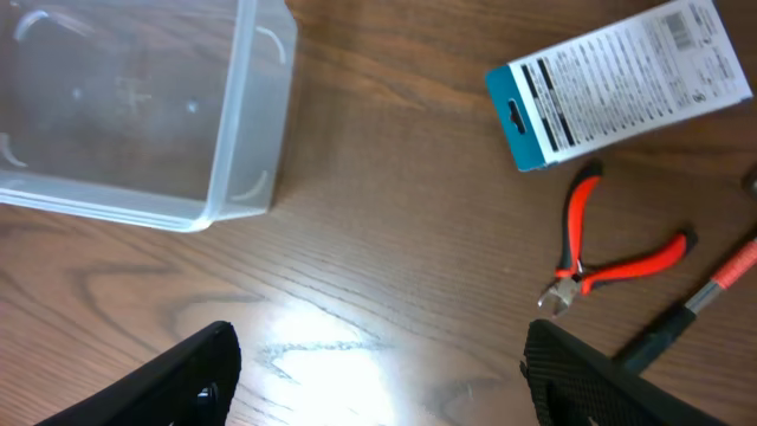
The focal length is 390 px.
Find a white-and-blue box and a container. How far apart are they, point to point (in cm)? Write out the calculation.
White-and-blue box: pixel (621, 83), depth ≈ 25.0 cm
Container: pixel (131, 108), depth ≈ 33.7 cm
Gap in the image plane ≈ 37.8 cm
Depth gap = 33.7 − 25.0 = 8.7 cm
Distance = √(gap in the image plane² + depth gap²) = √(37.8² + 8.7²) = 38.8 cm
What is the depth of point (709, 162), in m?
0.26
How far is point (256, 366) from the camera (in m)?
0.31
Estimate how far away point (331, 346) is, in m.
0.30
